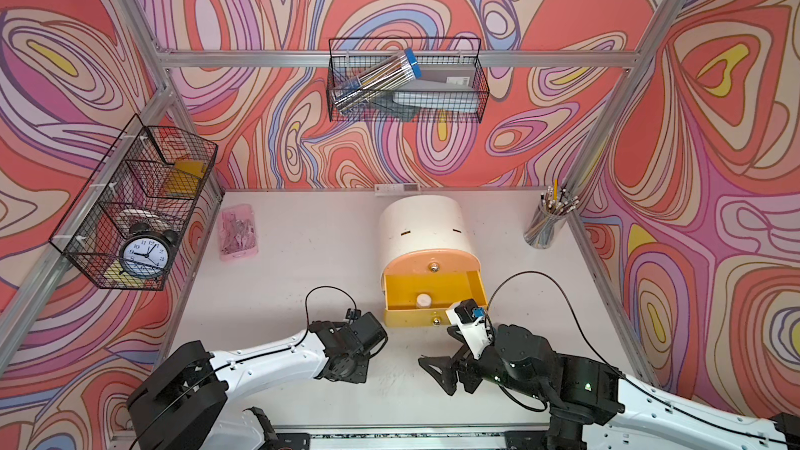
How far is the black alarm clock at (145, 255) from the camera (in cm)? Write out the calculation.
Edges: (138, 279), (152, 231)
Actual span ≈ 9.0 cm
Span in pixels = √((152 − 138)² + (279 − 231)²) = 50 px
Focal length ≈ 370 px
Depth = focal length × actual span ÷ span in pixels = 370 × 9.0 ÷ 50 = 66.6 cm
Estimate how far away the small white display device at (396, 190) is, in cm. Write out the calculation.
Edges: (373, 191), (420, 189)
Actual span ≈ 15.6 cm
Span in pixels = √((420 − 373)² + (191 − 189)²) = 47 px
Depth = focal length × actual span ÷ span in pixels = 370 × 15.6 ÷ 47 = 122.8 cm
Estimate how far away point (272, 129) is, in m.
1.092
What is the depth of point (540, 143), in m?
1.136
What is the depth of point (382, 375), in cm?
85.8
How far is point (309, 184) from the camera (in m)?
1.242
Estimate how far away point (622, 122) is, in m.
1.005
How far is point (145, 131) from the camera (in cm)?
83.4
